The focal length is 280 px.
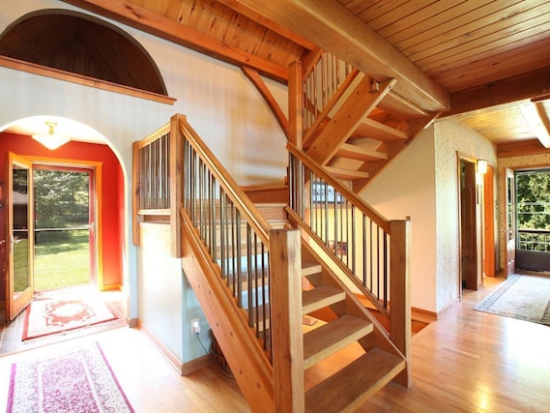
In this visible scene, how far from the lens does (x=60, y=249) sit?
578cm

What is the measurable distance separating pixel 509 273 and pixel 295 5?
639 centimetres

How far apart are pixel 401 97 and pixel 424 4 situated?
40.8 inches

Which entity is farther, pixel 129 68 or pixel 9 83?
pixel 129 68

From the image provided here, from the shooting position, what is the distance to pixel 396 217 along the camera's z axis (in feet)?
12.7

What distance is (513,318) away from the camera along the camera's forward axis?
342cm

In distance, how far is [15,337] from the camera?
2.88 metres

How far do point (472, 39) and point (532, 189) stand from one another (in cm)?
535

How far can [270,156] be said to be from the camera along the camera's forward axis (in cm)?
458

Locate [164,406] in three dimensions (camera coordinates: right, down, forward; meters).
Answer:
(-0.76, 1.37, 1.92)

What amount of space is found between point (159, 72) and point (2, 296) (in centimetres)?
363

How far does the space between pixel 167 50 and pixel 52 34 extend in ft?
5.11

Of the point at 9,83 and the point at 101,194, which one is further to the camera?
the point at 101,194

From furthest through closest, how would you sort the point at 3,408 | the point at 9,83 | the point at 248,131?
the point at 248,131 → the point at 9,83 → the point at 3,408

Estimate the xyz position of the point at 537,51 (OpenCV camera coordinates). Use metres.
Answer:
(2.15, -1.27, 2.39)

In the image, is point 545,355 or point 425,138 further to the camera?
point 425,138

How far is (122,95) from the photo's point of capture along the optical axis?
3102 millimetres

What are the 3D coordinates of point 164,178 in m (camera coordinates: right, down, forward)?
(-1.02, -0.26, 2.60)

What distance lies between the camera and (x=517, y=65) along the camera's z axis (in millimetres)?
2616

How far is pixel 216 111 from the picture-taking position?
394 cm

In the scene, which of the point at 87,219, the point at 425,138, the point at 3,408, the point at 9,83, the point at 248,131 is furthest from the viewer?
the point at 87,219

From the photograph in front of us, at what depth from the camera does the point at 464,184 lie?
4692 mm

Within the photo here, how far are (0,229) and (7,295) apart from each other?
1.09m
